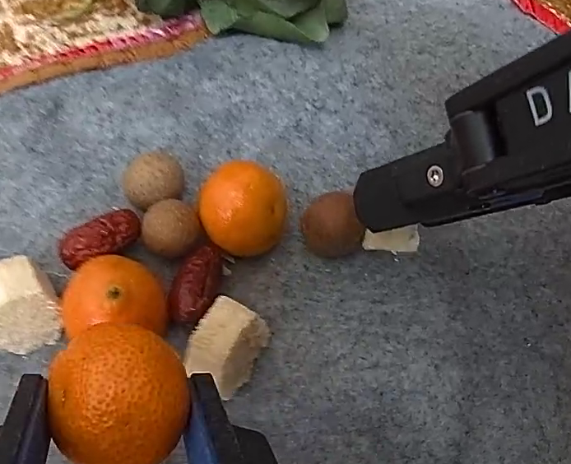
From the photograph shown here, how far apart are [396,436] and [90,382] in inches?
3.74

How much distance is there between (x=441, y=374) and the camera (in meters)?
0.155

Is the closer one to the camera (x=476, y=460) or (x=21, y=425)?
(x=21, y=425)

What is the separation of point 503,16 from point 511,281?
182 millimetres

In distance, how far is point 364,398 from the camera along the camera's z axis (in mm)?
152

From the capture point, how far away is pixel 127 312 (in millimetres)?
143

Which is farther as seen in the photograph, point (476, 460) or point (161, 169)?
point (161, 169)

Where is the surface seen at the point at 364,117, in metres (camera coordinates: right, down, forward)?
(0.037, -0.050, 0.221)

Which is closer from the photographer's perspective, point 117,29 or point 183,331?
point 183,331

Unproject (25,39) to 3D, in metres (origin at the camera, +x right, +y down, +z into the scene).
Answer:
(-0.136, -0.110, 0.239)

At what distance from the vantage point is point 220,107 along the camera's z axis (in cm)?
21.8

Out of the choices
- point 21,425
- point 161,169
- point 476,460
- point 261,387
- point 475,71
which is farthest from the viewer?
point 475,71

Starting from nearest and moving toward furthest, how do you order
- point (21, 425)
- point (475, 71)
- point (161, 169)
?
point (21, 425)
point (161, 169)
point (475, 71)

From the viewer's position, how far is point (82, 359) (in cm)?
9.7

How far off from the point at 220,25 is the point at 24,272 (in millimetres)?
155

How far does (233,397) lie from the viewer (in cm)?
15.6

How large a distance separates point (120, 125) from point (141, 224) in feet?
0.180

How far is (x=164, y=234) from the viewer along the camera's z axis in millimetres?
170

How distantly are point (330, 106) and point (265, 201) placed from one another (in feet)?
0.222

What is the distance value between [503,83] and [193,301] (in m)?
0.115

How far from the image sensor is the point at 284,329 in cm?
16.9

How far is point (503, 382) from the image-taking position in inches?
5.91

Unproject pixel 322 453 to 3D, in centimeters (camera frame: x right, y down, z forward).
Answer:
(1.4, 6.4, 14.2)
